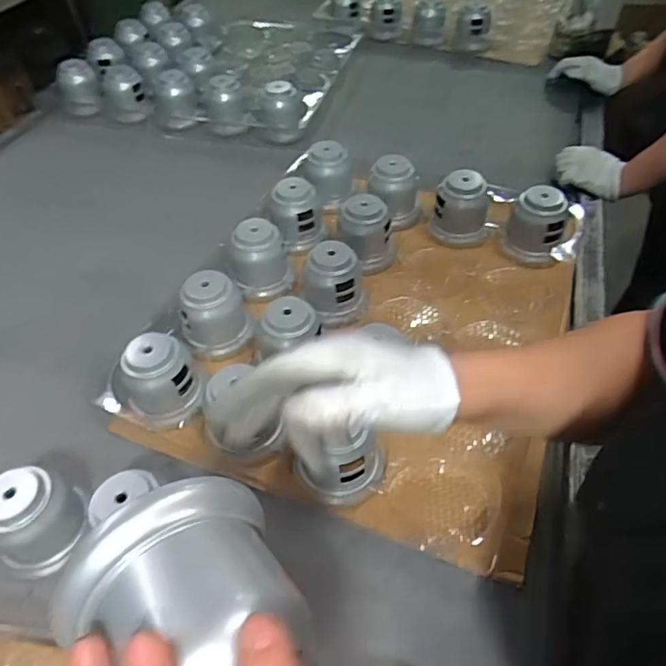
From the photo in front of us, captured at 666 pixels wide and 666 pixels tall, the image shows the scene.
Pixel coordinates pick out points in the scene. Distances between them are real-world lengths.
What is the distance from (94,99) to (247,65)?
1.160 feet

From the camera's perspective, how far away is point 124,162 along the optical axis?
107.9cm

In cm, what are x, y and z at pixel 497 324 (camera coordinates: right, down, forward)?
(21.2, -1.1, 68.5)

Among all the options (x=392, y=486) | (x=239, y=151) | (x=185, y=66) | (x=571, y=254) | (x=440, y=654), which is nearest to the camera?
(x=440, y=654)

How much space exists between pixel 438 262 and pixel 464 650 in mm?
496

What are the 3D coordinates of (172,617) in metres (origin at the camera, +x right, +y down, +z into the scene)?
(-0.055, 0.098, 0.183)

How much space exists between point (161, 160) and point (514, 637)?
3.295ft

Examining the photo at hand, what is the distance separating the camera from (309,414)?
0.27 meters

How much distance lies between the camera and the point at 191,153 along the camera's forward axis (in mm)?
1062

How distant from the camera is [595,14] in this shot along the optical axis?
121.1 centimetres

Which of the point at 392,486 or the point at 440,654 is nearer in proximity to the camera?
the point at 440,654

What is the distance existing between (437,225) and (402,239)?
0.06 meters

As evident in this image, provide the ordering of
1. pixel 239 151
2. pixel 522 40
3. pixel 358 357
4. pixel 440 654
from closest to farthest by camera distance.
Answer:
1. pixel 358 357
2. pixel 440 654
3. pixel 239 151
4. pixel 522 40

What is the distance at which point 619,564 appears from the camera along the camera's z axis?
0.780ft

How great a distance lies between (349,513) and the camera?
51.2 cm

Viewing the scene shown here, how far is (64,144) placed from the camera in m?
1.06

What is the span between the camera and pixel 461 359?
327 millimetres

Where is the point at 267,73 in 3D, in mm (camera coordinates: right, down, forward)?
(-152, -605, 1242)

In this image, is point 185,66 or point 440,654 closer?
point 440,654

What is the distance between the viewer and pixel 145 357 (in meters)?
0.55

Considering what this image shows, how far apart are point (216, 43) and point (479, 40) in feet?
2.15

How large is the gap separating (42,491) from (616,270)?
1.49m
